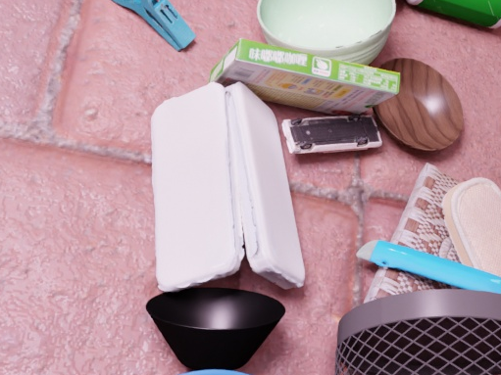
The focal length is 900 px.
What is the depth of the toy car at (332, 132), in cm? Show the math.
Edges: (285, 137), (379, 131)
Physical span ≈ 10.2 cm
Span in the image = √((379 − 285)² + (137 − 131)²) = 94 px
Depth = focal length × physical span ÷ span in the image = 900 × 10.2 ÷ 94 = 97.7 cm
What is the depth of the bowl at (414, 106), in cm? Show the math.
Edges: (418, 60), (418, 150)
Physical span ≈ 10.2 cm
Span in the image = 150 − 60 = 90 px
Depth = focal length × physical span ÷ span in the image = 900 × 10.2 ÷ 90 = 102.0 cm
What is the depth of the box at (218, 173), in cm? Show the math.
Edges: (214, 82), (214, 279)
Physical span ≈ 19.6 cm
Span in the image = 279 − 82 = 197 px
Depth = focal length × physical span ÷ span in the image = 900 × 19.6 ÷ 197 = 89.5 cm
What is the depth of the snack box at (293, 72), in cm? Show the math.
Edges: (218, 62), (390, 98)
Physical span ≈ 18.1 cm
Span in the image = √((390 − 218)² + (98 − 62)²) = 176 px
Depth = focal length × physical span ÷ span in the image = 900 × 18.1 ÷ 176 = 92.6 cm
